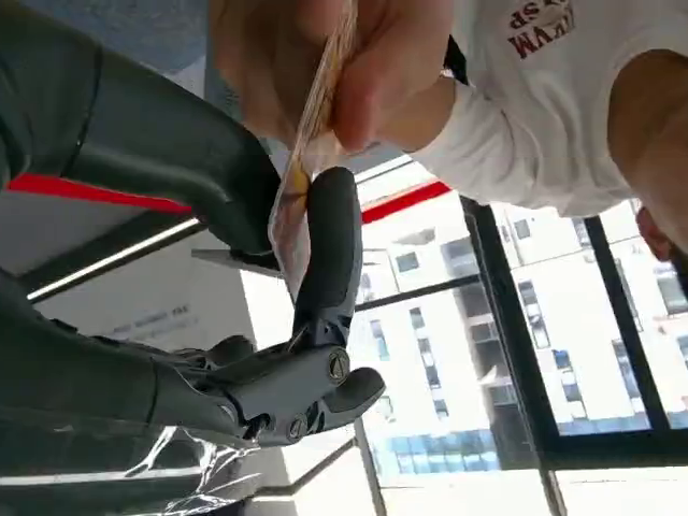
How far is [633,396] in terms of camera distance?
10.035ft

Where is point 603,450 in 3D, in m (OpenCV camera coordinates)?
(1.662, 1.245, 3.116)

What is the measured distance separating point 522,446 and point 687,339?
122.9 cm

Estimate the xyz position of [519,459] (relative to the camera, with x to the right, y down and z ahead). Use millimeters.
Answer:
(1226, 1419, 3356)

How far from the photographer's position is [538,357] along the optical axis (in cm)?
331.4

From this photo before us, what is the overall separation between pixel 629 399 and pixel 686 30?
3.115 m

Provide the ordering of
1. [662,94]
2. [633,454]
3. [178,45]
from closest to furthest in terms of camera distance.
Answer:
[662,94], [178,45], [633,454]

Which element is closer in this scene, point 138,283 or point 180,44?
point 180,44

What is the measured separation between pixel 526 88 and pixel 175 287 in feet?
10.207

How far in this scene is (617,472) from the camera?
120.53 inches

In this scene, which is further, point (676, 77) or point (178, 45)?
point (178, 45)

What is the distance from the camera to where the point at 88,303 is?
12.574 feet

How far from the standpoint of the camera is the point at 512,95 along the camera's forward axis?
646mm

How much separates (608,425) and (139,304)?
3.402 metres

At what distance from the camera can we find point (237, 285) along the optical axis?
121.11 inches

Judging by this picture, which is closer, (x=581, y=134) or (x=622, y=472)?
(x=581, y=134)

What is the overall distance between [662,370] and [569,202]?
9.666 ft

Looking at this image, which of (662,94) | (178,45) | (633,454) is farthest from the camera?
(633,454)

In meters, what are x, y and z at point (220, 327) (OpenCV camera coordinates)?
(-0.852, 0.478, 3.141)

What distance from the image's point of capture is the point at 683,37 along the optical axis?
0.536 metres

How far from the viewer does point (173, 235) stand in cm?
335.6

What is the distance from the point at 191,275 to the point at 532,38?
2989 mm

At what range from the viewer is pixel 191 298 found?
3264 millimetres
